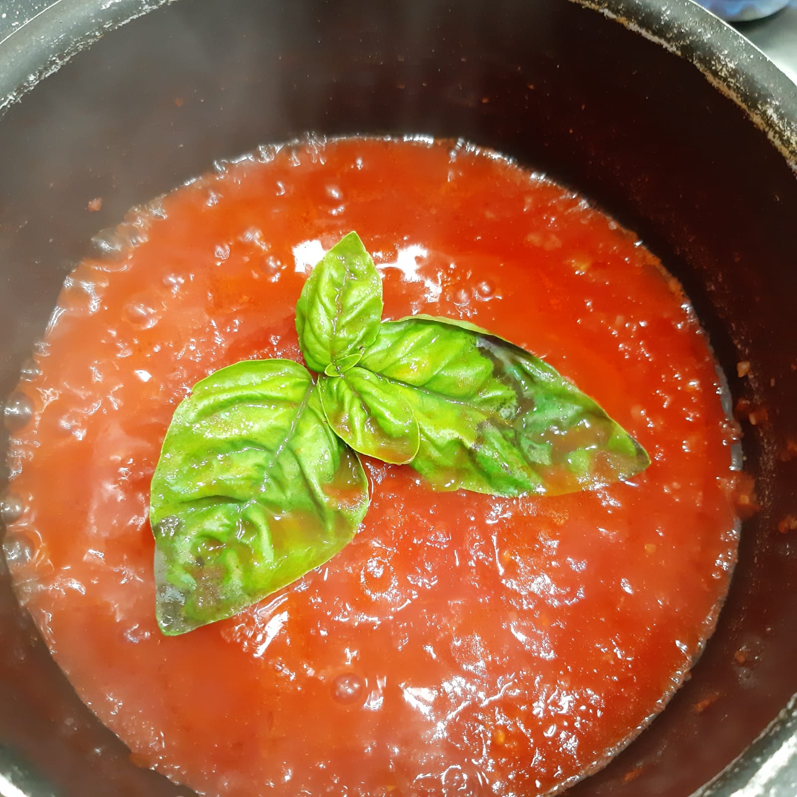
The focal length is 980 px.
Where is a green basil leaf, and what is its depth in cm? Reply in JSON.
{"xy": [497, 414], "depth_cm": 23.8}
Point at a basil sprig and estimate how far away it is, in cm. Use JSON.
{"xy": [361, 400], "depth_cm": 23.4}
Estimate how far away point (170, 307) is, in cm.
25.9
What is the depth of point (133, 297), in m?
0.260
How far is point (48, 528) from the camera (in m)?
0.243
